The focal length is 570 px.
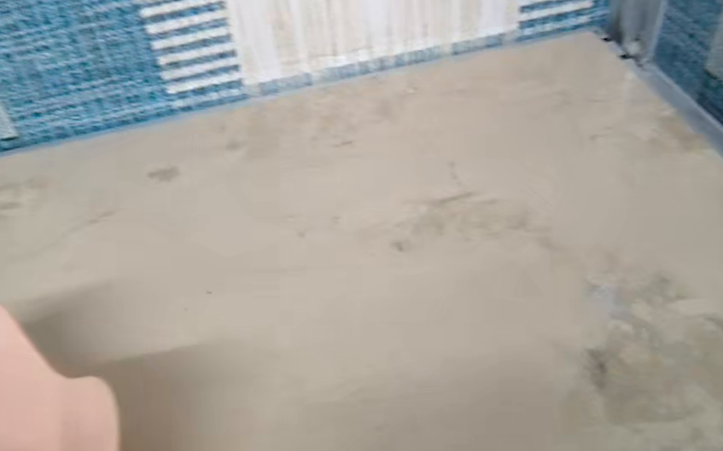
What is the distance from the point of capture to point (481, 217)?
0.368 metres

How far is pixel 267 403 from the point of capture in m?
0.292

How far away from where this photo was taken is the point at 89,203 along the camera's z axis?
41.4 cm

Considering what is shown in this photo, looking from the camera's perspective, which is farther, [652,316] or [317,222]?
[317,222]

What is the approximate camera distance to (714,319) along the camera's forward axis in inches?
12.02

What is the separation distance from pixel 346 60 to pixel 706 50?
294 millimetres

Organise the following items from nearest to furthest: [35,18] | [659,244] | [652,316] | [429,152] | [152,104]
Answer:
1. [652,316]
2. [659,244]
3. [429,152]
4. [35,18]
5. [152,104]

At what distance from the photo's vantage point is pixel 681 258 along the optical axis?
1.092ft

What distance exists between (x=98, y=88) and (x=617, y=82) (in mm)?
431

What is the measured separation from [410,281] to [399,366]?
0.053 metres

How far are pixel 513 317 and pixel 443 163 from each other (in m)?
0.127

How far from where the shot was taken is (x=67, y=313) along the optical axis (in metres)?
0.344

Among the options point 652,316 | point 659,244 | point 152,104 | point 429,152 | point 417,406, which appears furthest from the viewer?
point 152,104

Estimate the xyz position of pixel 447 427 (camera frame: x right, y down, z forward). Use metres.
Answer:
(0.039, 0.088, 0.277)

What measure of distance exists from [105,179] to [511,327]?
12.29 inches

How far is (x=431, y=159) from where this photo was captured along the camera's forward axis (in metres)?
0.411

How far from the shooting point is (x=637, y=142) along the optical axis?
0.402 m

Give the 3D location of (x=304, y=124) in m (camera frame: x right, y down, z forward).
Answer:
(-0.047, -0.076, 0.454)

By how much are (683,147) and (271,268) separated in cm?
28.1

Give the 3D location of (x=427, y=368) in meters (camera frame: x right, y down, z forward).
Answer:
(0.032, 0.068, 0.299)

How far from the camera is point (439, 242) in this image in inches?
14.03

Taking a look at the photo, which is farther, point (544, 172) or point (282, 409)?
point (544, 172)

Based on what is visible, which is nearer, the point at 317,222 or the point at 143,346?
the point at 143,346
